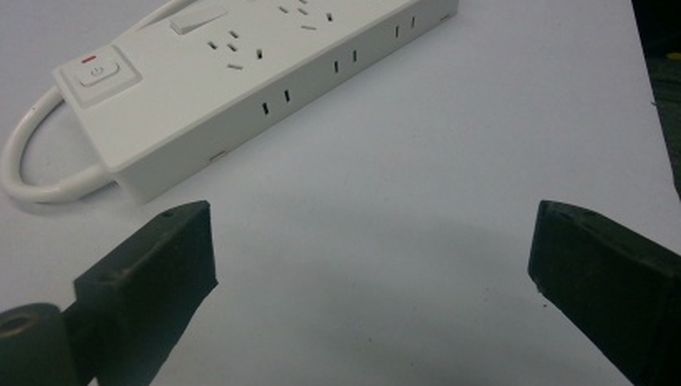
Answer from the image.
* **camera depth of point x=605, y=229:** 7.6 cm
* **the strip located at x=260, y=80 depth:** 16.2 cm
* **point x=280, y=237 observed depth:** 14.4 cm
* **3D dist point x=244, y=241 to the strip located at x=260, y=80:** 7.2 cm
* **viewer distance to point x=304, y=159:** 16.6 cm
